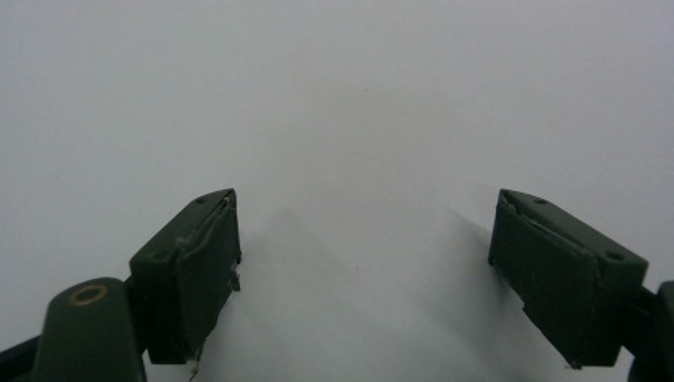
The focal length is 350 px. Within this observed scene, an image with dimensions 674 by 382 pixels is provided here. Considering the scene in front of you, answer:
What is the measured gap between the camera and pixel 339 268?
4.12 inches

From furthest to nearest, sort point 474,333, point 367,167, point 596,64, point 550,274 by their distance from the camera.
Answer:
1. point 596,64
2. point 367,167
3. point 474,333
4. point 550,274

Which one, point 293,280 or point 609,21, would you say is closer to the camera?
point 293,280

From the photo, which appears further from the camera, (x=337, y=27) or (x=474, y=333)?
(x=337, y=27)

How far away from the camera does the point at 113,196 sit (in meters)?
0.116

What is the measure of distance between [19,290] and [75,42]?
0.364 ft

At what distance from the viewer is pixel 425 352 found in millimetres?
94

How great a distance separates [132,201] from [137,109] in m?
0.041

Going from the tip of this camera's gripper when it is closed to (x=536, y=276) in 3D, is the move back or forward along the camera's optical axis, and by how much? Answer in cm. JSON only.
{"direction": "back", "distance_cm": 3.8}

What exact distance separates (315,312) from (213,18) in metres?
0.141

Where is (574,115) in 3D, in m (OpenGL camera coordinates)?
(0.094, 0.030, -0.135)

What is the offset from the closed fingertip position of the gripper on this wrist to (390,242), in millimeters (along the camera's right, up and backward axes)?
(8, -10, 3)

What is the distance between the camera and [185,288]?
0.207 ft

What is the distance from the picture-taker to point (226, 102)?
0.135m

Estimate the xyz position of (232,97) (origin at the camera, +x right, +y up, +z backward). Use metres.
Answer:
(-0.041, 0.037, -0.136)

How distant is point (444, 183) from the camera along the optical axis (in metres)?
0.119

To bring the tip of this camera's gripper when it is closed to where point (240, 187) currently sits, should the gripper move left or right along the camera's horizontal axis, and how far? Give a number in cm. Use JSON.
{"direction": "left", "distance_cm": 4.1}

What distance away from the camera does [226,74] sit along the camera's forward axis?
0.143m

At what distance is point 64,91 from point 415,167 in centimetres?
14.2

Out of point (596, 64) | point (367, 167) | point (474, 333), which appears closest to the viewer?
point (474, 333)

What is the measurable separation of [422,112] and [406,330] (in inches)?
3.15

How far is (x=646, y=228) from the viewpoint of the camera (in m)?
0.112

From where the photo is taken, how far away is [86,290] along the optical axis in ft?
0.198

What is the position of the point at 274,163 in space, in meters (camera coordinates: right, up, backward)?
(-0.022, 0.010, -0.122)

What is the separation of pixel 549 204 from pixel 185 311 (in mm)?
82

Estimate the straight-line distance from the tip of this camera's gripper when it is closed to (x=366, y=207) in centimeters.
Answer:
0.2

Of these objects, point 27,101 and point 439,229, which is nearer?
point 439,229
